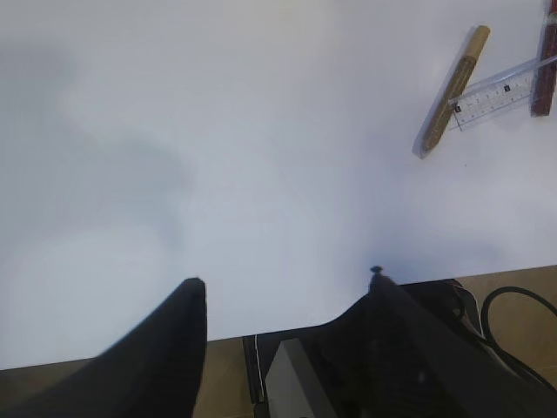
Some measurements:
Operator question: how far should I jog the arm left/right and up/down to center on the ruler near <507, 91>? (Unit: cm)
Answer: 20.3 cm to the right, then 2.0 cm up.
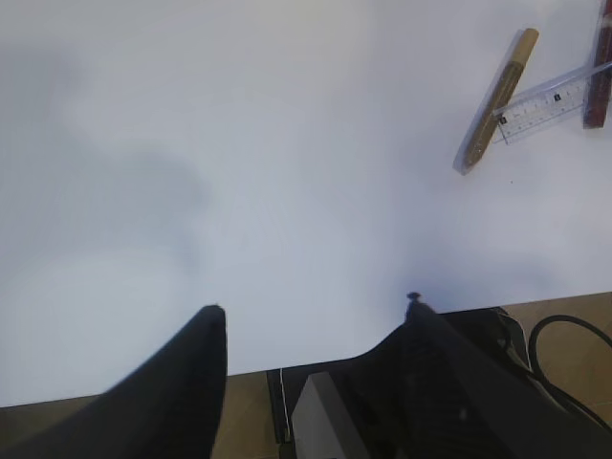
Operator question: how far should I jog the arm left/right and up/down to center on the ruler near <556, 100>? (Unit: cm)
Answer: 20.2 cm to the right, then 1.9 cm up.
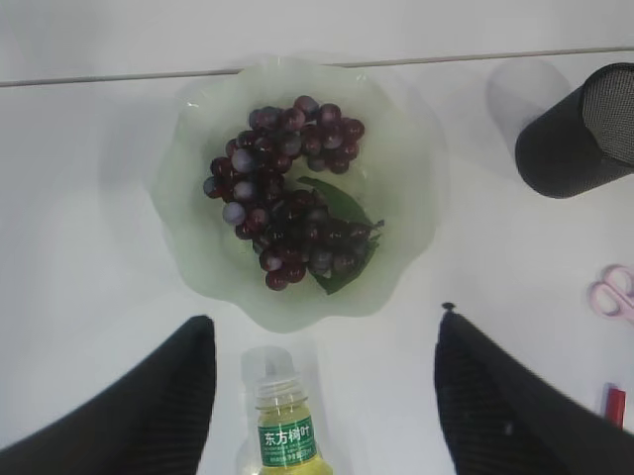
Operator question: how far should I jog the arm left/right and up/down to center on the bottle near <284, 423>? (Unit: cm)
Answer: 2.6 cm to the left, then 18.8 cm down.
